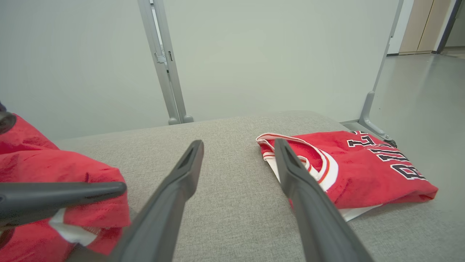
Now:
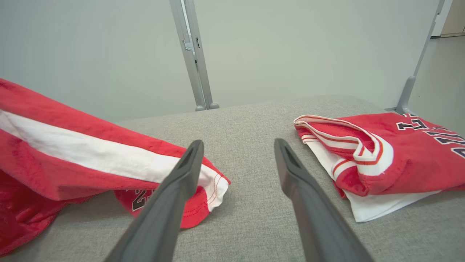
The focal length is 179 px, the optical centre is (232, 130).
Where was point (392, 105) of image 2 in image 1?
[354, 117]
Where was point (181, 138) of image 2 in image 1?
[146, 156]
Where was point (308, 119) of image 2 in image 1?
[269, 136]
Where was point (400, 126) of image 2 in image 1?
[350, 143]
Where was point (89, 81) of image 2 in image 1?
[53, 92]
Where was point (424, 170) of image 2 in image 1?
[364, 187]
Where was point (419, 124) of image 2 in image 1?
[368, 141]
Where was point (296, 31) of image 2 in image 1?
[266, 48]
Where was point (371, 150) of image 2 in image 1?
[318, 169]
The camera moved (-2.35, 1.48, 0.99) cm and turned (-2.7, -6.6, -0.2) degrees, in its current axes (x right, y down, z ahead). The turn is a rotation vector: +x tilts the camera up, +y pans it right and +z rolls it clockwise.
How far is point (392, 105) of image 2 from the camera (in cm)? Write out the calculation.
In image 1: (354, 117)
Lens distortion: too large to triangulate
Estimated depth ≈ 88.3 cm
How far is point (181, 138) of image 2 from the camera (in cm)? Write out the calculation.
In image 1: (146, 156)
Lens distortion: small
Corrected for the turn = (146, 156) rotated by (2.7, 6.6, 0.2) degrees = (170, 146)
Parallax in x = 170 - 181 = -11 px
Pixels from centre = 170 - 232 = -62 px
Depth = (focal length × move right - pixels from centre × move ahead) / parallax = (179 × (-2.35) - (-62) × 0.99) / (-11) = (-420.65 - (-61.38)) / (-11) = -359.27 / (-11) = 32.7 cm
